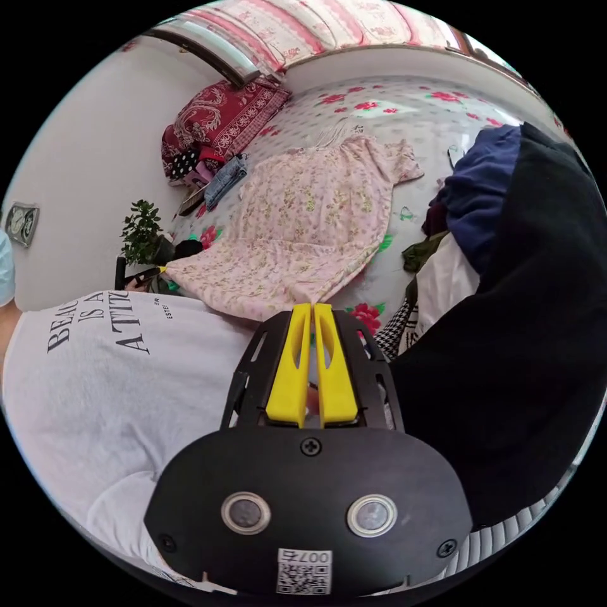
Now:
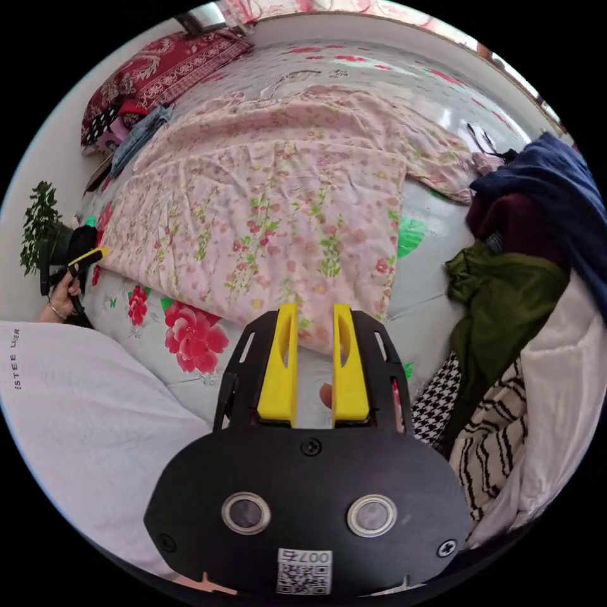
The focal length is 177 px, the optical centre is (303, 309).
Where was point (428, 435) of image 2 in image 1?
[388, 334]
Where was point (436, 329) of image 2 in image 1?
[397, 286]
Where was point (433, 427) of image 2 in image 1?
[391, 329]
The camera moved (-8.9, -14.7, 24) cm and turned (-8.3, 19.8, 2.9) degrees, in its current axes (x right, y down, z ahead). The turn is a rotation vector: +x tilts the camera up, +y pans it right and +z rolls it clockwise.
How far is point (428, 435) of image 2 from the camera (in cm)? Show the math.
Same point in image 1: (388, 334)
Lens distortion: too large to triangulate
Depth: about 13.7 cm
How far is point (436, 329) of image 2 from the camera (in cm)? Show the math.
Same point in image 1: (397, 286)
Lens distortion: too large to triangulate
Depth: about 18.5 cm
